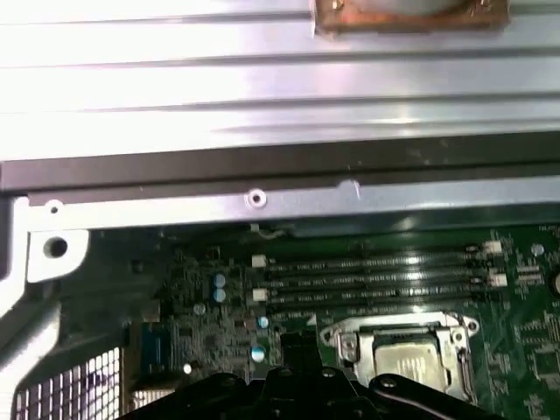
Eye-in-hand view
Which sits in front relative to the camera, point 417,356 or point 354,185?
Point 354,185
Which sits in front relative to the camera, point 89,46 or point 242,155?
Point 242,155
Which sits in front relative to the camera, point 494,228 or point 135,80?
Point 494,228
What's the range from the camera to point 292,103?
Approximately 27.3 centimetres
